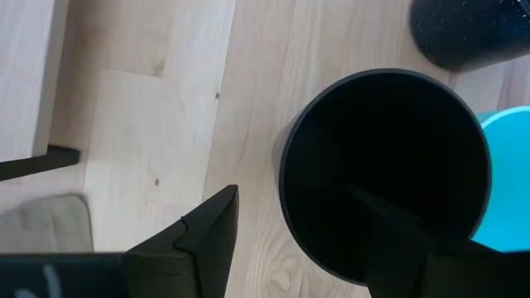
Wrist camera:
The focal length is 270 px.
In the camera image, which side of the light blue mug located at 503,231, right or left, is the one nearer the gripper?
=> left
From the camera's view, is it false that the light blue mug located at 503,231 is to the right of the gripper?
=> no
